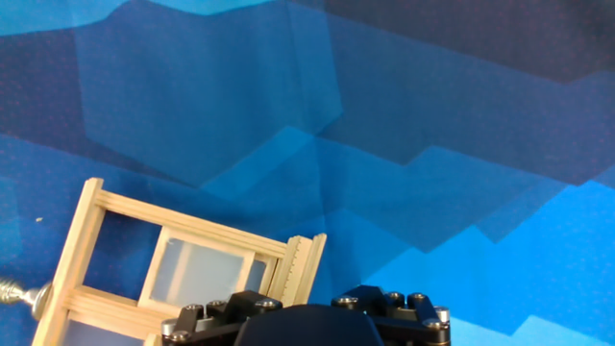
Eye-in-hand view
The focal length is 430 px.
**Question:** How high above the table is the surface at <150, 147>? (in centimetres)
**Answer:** 0.0 centimetres

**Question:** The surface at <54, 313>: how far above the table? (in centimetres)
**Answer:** 1.7 centimetres

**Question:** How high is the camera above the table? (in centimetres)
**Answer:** 28.2 centimetres

